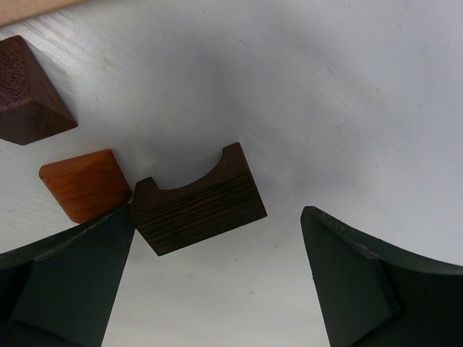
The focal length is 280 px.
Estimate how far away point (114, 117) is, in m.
0.13
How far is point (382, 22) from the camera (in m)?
0.12
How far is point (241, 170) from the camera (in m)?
0.13
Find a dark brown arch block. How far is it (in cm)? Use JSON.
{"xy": [199, 198], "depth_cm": 13.0}
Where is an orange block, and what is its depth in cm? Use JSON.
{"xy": [83, 184], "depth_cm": 13.5}
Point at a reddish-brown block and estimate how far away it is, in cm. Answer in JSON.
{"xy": [29, 90], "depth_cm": 10.5}
